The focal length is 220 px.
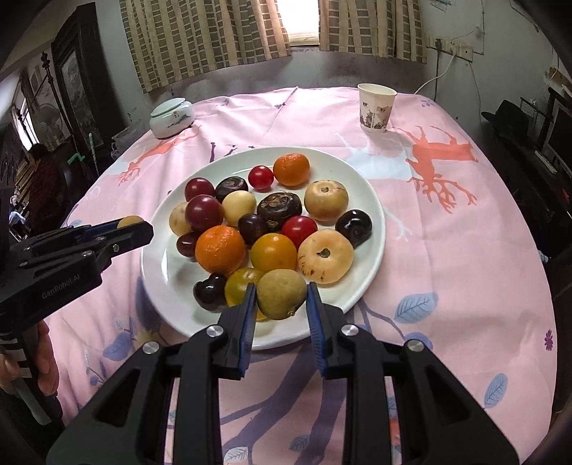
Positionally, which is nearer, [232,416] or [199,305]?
[232,416]

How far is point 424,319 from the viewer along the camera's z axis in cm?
14.6

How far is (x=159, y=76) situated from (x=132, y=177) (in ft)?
3.101

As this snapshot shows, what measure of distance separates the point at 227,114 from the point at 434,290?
21.87 inches

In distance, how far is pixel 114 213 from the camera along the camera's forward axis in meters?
0.316

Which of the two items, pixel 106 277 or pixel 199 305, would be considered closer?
pixel 199 305

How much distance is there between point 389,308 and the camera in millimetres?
162

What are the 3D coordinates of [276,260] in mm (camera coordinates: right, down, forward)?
(-6, 21, 174)

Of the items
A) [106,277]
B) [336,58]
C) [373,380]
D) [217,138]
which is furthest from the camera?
[336,58]

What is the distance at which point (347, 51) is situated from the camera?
2.158ft

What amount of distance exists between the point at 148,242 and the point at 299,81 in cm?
108.9

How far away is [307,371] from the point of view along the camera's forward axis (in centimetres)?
14.6

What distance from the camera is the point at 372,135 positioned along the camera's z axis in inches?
13.23

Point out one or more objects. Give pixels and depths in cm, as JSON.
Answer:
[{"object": "pink-clothed tabletop", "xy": [447, 222], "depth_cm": 20.1}, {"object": "fruit-filled white plate", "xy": [372, 229], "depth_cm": 18.9}]

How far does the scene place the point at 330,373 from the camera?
0.204 feet

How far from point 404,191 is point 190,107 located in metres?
0.568

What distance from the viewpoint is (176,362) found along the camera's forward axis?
0.061 m

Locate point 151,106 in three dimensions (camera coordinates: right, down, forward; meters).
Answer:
(-0.899, -0.869, 1.109)
